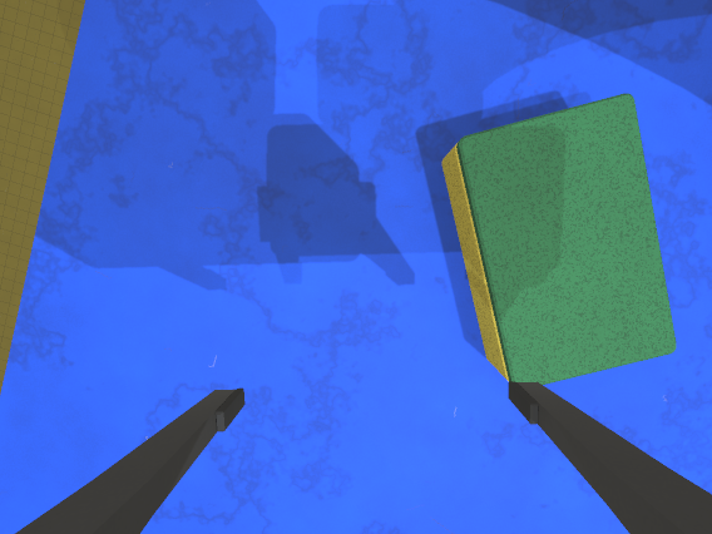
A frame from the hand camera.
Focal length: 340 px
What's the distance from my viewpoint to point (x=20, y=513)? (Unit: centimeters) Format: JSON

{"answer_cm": 20.2}

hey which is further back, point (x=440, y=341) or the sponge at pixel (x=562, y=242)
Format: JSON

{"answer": "point (x=440, y=341)"}

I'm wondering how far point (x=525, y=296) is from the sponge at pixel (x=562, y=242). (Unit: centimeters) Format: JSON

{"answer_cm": 2.7}

